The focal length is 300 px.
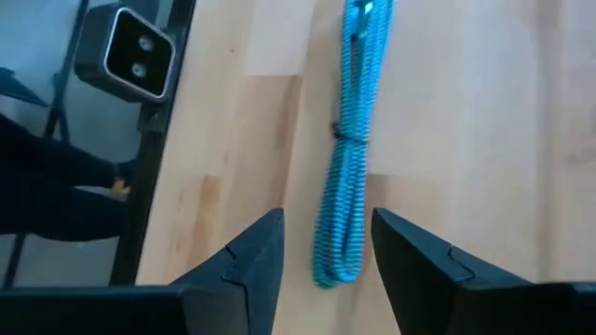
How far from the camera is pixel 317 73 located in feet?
0.614

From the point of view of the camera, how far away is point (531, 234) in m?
0.139

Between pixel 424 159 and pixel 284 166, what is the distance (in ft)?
0.259

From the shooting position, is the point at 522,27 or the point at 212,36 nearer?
the point at 522,27

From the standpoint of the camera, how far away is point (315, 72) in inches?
7.38

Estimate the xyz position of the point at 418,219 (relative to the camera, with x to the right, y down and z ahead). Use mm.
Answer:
(59, 26, 155)

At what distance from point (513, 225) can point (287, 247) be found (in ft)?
0.377

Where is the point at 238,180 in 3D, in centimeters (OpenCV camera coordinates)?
(-4.1, 0.7, 19.1)

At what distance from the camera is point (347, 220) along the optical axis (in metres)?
0.154

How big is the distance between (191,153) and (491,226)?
0.597 feet

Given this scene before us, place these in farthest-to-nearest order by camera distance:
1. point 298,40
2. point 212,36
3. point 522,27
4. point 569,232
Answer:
point 212,36, point 298,40, point 522,27, point 569,232

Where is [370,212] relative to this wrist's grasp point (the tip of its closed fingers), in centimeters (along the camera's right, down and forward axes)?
(2.5, 0.5, 5.3)

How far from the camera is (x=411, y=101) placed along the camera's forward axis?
0.547 feet

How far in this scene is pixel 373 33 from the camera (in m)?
0.166

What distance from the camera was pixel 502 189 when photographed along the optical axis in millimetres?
146

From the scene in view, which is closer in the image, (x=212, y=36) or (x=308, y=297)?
(x=308, y=297)

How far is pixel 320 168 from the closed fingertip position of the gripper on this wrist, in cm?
6.9

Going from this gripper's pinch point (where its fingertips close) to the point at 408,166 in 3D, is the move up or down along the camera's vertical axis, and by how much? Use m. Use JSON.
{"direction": "up", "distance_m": 0.020}

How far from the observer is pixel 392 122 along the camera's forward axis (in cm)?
16.8

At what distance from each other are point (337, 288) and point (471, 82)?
131 millimetres

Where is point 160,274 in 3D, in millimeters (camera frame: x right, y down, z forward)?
(-94, 69, 196)

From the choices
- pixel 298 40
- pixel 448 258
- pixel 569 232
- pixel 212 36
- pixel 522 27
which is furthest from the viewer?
pixel 212 36

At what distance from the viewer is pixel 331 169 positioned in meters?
0.162

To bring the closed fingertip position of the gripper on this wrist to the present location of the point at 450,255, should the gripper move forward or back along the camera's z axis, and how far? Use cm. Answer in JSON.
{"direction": "back", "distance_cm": 4.0}

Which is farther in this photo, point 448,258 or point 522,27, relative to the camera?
point 522,27

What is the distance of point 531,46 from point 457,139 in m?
0.060

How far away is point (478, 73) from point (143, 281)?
0.239 m
